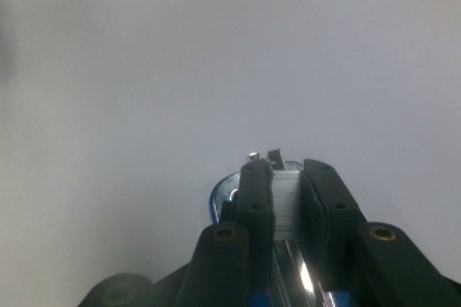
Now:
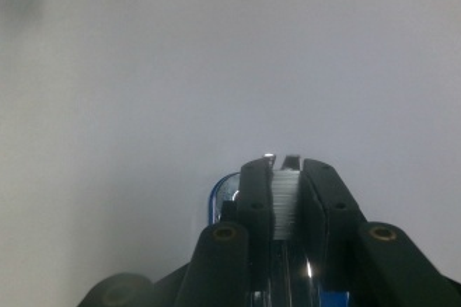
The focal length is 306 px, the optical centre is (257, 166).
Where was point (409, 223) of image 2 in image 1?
[389, 187]
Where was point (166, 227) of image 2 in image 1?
[176, 238]
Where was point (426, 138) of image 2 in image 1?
[389, 109]
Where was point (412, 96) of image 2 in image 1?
[369, 74]
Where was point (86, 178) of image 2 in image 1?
[94, 211]
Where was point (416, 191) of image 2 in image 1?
[390, 157]
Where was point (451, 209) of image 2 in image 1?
[423, 166]
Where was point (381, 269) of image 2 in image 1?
on the gripper
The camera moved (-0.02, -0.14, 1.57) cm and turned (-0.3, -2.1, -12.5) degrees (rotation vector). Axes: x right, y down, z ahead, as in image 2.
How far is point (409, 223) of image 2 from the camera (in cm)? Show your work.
Match in image 1: (389, 187)
Lens distortion: small
With the camera's turn undone = (389, 187) rotated by (0.3, 2.1, 12.5) degrees = (395, 215)
Shift in x = 395 - 409 = -14 px
Pixels from centre = 395 - 257 = 138 px
Depth = (focal length * move right - pixels from centre * move ahead) / shift = (306 * (-0.02) - 138 * 1.57) / (-14) = (-6.12 - 216.66) / (-14) = -222.78 / (-14) = 15.9 cm
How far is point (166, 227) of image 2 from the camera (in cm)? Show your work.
Match in image 1: (176, 238)
Lens distortion: small
With the camera's turn undone = (176, 238) rotated by (0.3, 2.1, 12.5) degrees = (175, 218)
Shift in x = 175 - 166 = 9 px, too small to triangulate
Estimated depth ~ 14.1 cm
